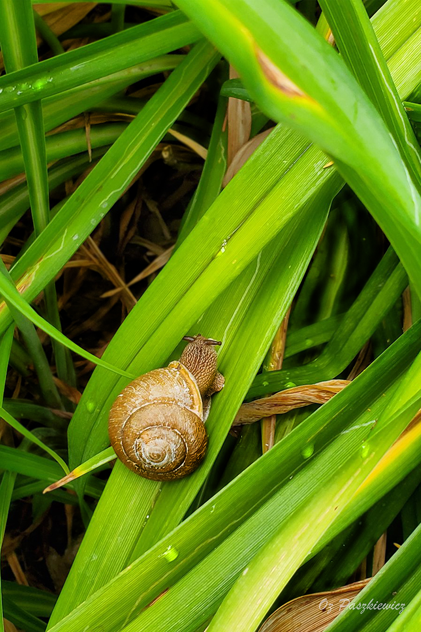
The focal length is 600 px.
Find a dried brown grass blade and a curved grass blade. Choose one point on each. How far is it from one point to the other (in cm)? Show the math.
Dried brown grass blade: at (288, 400), depth: about 14.7 cm
Curved grass blade: at (84, 469), depth: about 13.1 cm
Offset across the image: about 4.9 cm
Depth offset = 14.7 - 13.1 = 1.6 cm
Total distance = sqrt(offset across the image^2 + depth offset^2) = sqrt(4.9^2 + 1.6^2) = 5.2 cm
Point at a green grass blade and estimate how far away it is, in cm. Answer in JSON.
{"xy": [344, 332], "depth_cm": 15.3}
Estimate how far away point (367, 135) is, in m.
0.074
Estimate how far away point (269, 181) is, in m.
0.127
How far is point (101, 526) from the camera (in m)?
0.131
